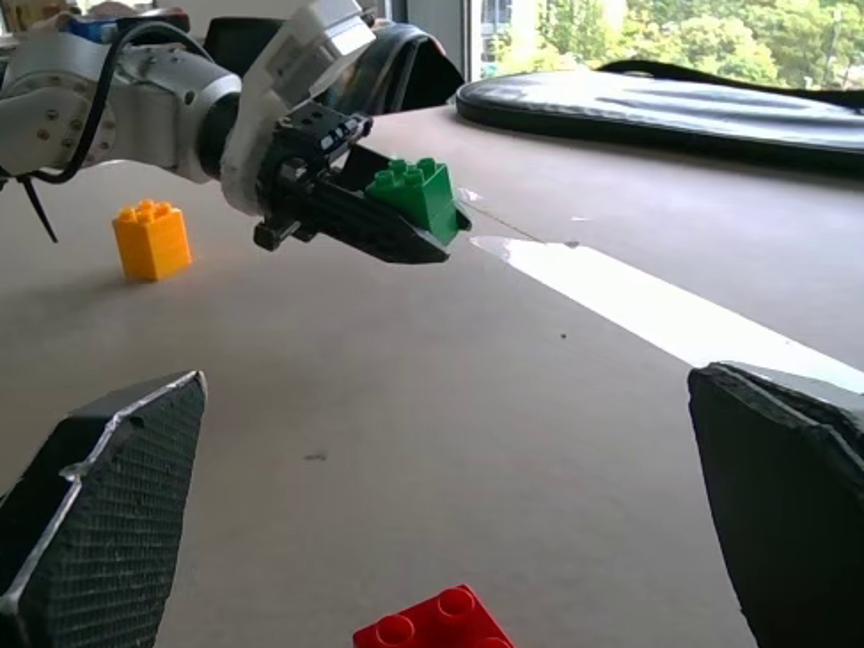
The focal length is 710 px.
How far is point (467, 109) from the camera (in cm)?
78.9
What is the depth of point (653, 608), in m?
0.20
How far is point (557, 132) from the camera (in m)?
0.70
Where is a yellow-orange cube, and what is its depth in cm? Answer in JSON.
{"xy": [153, 228], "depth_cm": 42.4}
